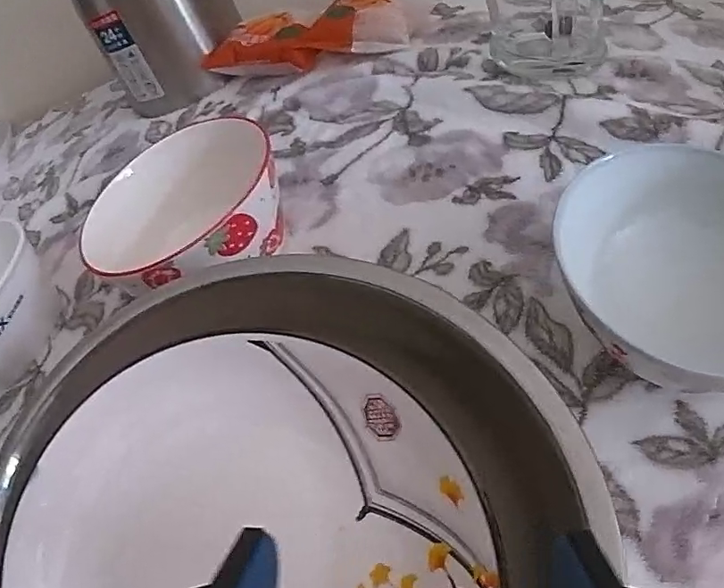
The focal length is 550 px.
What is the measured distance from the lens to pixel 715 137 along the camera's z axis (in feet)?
0.856

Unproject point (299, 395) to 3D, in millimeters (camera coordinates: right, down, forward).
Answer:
(-21, 34, 184)

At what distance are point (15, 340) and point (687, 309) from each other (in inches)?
14.29

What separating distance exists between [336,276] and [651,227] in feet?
0.441

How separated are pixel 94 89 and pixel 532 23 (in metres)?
0.524

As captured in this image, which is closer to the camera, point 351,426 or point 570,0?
point 351,426

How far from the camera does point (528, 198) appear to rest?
27.5 cm

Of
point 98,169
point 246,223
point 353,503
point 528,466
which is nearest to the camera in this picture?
point 528,466

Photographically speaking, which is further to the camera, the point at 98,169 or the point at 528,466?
the point at 98,169

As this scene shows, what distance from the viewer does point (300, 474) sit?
0.178 metres

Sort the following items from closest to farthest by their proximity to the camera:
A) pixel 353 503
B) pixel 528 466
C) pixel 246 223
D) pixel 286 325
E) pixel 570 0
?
pixel 528 466 → pixel 353 503 → pixel 286 325 → pixel 246 223 → pixel 570 0

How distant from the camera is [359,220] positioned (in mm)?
297

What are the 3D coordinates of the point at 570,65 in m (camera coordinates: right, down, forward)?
(0.136, -0.161, 0.334)

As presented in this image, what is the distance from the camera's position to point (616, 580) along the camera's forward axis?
0.078 metres

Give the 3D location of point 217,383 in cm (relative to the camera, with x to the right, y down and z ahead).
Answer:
(-5.2, 3.0, 18.9)

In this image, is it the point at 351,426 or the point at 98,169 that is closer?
the point at 351,426

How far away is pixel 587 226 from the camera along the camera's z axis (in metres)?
0.205

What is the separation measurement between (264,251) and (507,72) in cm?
20.9

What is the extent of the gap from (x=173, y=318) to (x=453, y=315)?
0.345ft

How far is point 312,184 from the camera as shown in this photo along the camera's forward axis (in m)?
0.328

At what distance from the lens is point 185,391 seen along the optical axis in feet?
0.623

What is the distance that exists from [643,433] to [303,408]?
0.128 meters

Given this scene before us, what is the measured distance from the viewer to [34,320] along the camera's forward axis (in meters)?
0.308
